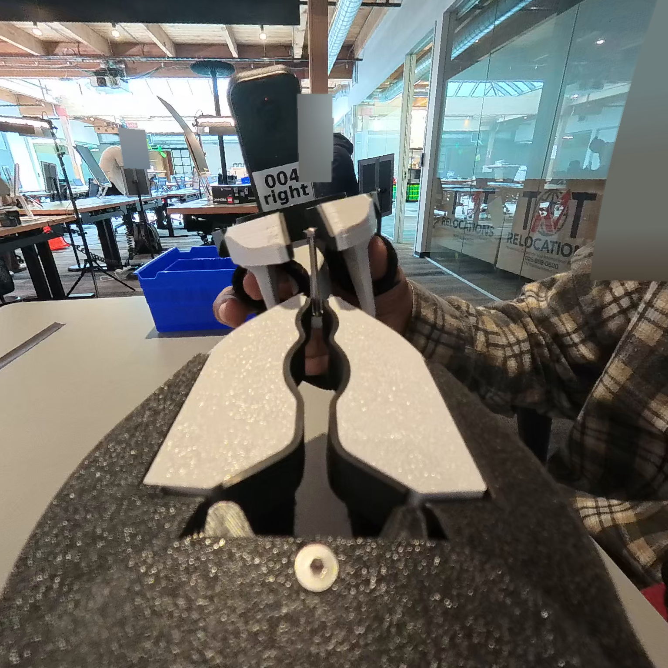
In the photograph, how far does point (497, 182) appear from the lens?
9.727ft

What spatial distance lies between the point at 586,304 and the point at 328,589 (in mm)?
387

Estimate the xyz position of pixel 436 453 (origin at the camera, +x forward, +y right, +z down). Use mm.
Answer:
(72, 20, 24)

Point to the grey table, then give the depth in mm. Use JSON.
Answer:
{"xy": [15, 407], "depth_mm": 374}

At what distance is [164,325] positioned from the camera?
0.550 m

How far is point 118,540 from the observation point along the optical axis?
5.5cm

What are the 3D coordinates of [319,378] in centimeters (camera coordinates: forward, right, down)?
(23.2, -1.0, 2.9)

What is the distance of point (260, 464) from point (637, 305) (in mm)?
372

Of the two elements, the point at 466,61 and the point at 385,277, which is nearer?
the point at 385,277

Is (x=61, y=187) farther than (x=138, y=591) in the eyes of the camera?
Yes

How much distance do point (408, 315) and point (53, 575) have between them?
0.849ft

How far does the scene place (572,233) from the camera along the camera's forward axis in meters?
2.354

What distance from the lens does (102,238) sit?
3.762 meters

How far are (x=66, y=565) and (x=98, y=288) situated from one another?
3615 millimetres

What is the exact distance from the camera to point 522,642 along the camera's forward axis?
0.045 m

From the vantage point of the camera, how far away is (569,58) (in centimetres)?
215.1

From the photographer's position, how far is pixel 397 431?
75 millimetres

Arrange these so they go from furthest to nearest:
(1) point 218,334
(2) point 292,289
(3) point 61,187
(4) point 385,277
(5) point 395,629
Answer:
1. (3) point 61,187
2. (1) point 218,334
3. (4) point 385,277
4. (2) point 292,289
5. (5) point 395,629

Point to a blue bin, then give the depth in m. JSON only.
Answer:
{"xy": [187, 293], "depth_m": 0.521}
